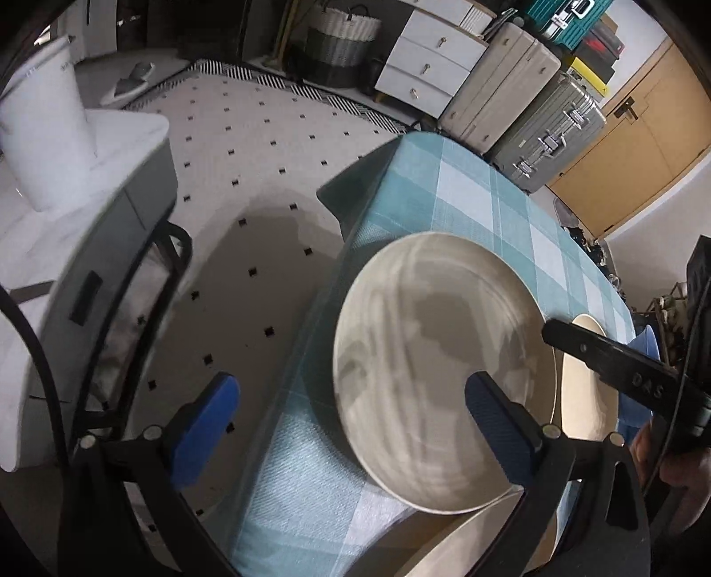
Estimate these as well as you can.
Question: The surface at (522, 312) closer than 40 centimetres to the lens? Write 1 for yes and 0 for no.
Answer: 1

Question: From this vantage point, how far off is the surface at (464, 168), in cm?
Answer: 28 centimetres

Question: For this image, determine the depth of the surface at (301, 144). Give it in cm.
Answer: 82 centimetres

Question: Compare the depth of the surface at (573, 345) and the surface at (208, 353). Which is farther?
Answer: the surface at (208, 353)

